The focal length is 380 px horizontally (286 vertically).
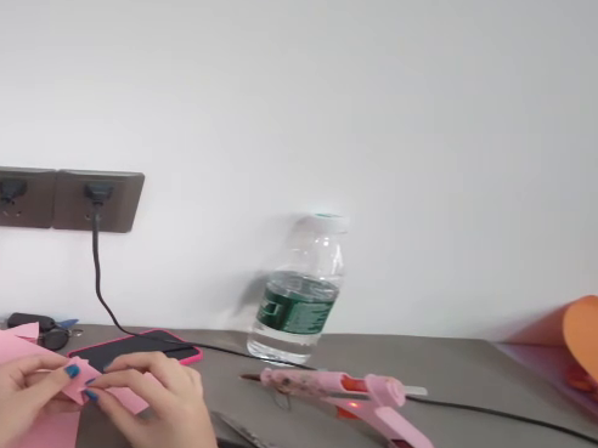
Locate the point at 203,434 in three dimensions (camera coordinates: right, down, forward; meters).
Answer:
(-0.048, 0.197, 0.275)

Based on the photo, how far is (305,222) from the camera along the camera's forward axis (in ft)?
1.564

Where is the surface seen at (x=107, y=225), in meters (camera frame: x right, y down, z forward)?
(-0.162, -0.006, 0.375)

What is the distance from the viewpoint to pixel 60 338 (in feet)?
1.262

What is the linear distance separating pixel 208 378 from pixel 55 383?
0.192 metres

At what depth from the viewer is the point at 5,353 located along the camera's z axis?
0.308 meters

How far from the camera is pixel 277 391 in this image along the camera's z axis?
1.367 feet

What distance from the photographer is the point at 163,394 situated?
268 millimetres

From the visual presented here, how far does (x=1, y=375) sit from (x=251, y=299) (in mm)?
334

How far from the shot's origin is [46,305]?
41.5 centimetres

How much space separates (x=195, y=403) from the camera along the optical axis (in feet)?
0.952

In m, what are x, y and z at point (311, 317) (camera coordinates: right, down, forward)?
(0.018, 0.127, 0.475)

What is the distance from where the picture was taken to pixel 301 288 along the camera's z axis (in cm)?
47.2

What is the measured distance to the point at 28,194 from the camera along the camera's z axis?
0.325 meters
